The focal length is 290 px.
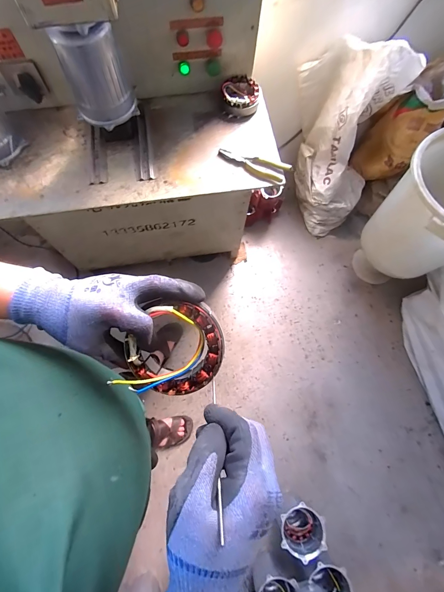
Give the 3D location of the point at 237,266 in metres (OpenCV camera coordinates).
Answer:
(0.079, -0.158, 1.535)

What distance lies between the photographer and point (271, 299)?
4.883 feet

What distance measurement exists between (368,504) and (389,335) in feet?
2.441

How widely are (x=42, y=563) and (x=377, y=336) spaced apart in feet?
5.002

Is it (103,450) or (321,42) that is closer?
(103,450)

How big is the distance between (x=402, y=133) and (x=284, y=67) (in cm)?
55.4

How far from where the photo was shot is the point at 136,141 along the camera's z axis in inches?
30.75

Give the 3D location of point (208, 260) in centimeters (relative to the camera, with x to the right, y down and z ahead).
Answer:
(-7.2, -18.7, 151.2)

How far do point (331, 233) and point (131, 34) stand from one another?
1271 millimetres

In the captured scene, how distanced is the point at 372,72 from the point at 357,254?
31.63 inches

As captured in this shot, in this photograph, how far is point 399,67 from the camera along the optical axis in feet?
3.129

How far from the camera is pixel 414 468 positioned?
1.298 metres

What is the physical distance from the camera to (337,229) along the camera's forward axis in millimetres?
1598

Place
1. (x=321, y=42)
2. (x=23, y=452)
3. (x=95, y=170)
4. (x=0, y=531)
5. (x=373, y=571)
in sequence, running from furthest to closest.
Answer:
(x=373, y=571) → (x=321, y=42) → (x=95, y=170) → (x=23, y=452) → (x=0, y=531)

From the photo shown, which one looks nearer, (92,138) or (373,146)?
(92,138)

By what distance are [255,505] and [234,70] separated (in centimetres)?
97.5

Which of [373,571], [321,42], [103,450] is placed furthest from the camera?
[373,571]

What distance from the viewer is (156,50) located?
2.331 ft

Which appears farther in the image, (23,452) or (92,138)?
(92,138)

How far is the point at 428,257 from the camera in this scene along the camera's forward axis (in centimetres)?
111.7

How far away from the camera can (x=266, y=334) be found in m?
1.441

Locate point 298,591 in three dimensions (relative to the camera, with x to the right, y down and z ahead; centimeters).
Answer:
(24.1, 94.2, 95.8)

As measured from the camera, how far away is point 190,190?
0.749m
